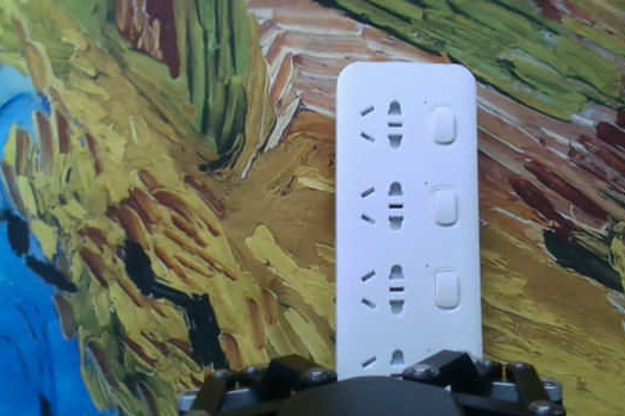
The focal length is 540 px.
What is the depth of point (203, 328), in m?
0.287
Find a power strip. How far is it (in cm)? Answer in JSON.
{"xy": [408, 299], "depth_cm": 23.4}
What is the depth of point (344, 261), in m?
0.242
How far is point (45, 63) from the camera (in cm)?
28.7
